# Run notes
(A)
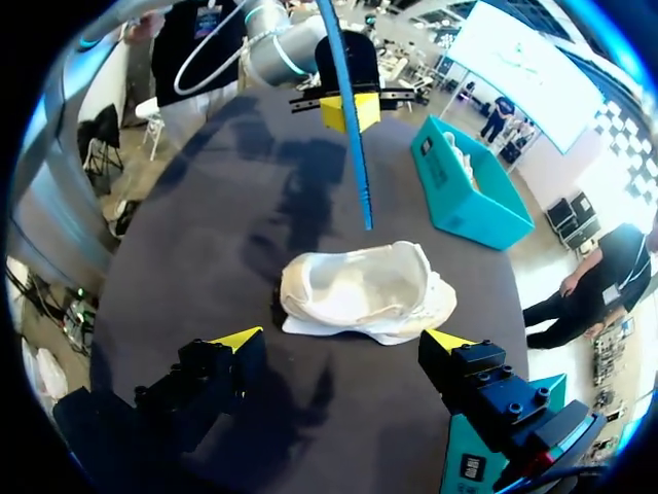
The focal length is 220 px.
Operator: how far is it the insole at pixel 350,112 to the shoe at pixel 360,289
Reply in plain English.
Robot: approx 228 mm
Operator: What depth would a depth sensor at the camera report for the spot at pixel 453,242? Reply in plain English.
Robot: Roughly 478 mm from the viewpoint.
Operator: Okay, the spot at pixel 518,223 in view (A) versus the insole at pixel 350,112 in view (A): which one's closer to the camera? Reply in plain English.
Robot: Pretty sure it's the insole at pixel 350,112 in view (A).
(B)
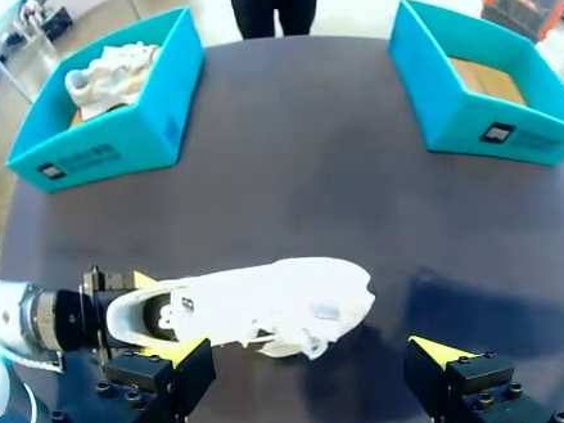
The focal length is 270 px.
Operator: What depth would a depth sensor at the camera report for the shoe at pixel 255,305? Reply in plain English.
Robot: Somewhere near 242 mm.
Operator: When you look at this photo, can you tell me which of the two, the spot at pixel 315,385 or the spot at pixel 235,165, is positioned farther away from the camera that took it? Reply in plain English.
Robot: The spot at pixel 235,165 is the more distant one.
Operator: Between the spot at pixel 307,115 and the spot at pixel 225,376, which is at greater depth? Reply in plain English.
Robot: The spot at pixel 307,115 sits farther back.
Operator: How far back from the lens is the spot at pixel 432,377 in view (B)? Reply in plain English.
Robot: 72 mm.
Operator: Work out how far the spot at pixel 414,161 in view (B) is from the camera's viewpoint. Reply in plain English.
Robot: That's 383 mm.
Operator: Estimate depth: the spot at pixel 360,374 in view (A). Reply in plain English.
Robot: 280 mm or so.
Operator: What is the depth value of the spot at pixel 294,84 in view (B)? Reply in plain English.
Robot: 459 mm or so.
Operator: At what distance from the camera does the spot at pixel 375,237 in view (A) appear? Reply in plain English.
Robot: Somewhere near 410 mm.
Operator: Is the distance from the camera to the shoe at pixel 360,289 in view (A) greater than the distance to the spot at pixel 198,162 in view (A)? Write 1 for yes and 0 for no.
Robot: 0
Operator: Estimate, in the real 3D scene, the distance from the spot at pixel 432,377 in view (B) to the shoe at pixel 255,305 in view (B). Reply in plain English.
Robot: Around 190 mm, point to point.
